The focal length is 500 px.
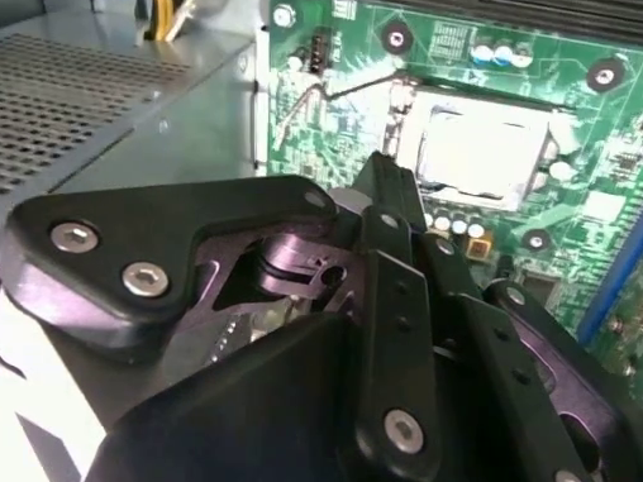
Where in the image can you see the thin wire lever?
(365, 85)

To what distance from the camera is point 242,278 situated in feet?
0.37

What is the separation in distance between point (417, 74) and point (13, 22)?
0.17 metres

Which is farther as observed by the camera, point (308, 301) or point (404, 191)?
point (404, 191)

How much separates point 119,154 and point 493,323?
10.0 cm

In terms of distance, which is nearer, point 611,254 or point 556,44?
point 556,44

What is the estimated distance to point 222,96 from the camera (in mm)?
187

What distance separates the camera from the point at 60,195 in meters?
0.08

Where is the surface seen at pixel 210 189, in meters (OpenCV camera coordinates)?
(-0.022, -0.010, 0.099)

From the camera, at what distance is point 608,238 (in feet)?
0.68

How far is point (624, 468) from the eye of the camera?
0.282 ft

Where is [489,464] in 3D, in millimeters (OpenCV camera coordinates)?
(25, 33, 74)

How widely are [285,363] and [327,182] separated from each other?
158mm

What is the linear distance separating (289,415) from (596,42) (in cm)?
16.5

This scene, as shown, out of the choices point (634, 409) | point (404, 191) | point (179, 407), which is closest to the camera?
point (179, 407)

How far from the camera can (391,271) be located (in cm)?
9.7

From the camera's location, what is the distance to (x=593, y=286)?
0.22m

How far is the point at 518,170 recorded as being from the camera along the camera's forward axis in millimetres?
193
